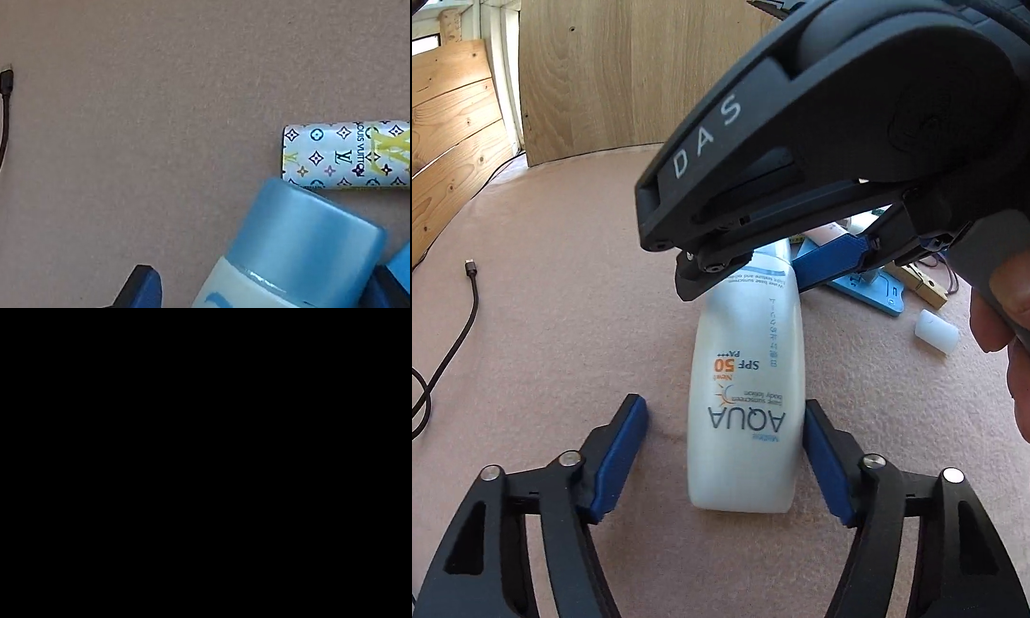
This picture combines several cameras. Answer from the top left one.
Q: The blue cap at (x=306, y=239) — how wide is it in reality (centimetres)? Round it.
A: 4 cm.
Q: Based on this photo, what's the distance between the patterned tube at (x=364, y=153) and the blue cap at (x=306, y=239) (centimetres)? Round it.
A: 4 cm.
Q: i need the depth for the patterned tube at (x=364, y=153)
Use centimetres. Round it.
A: 12 cm.
